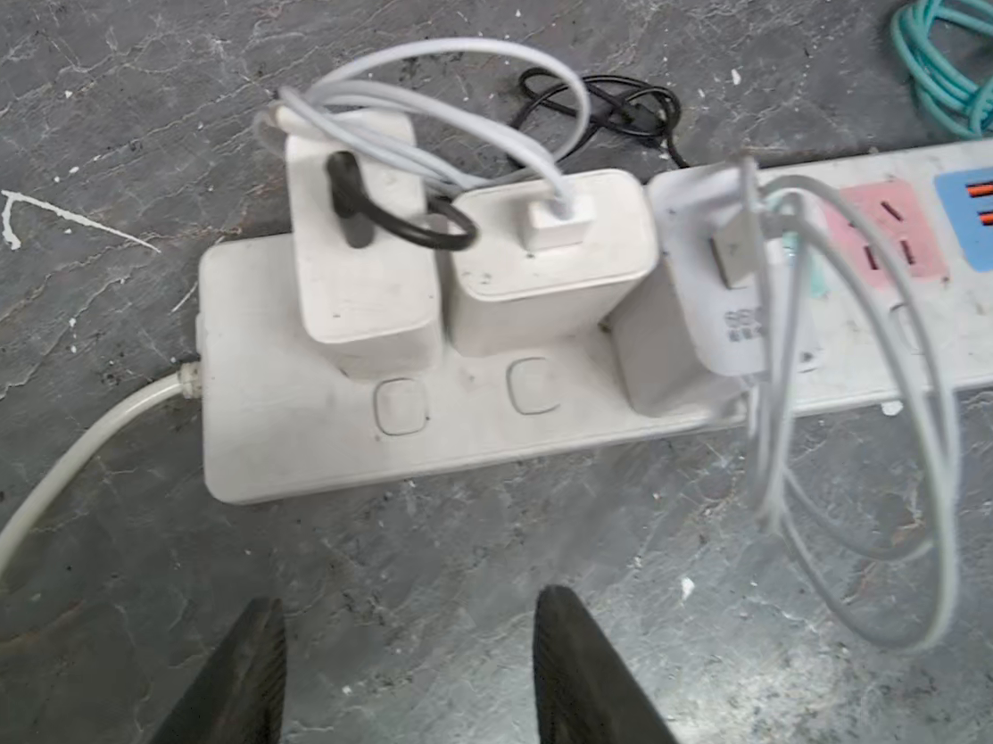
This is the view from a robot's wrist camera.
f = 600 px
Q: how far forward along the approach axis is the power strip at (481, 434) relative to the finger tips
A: 0.082 meters from the fingertips.
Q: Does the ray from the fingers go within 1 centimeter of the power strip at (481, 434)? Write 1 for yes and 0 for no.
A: 0
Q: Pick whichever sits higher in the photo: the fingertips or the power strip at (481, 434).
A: In the photo, the power strip at (481, 434) appears higher than the fingertips.
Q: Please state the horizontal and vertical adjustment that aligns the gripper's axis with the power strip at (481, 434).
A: You'd move 0.023 meters to the right and 0.029 meters down.
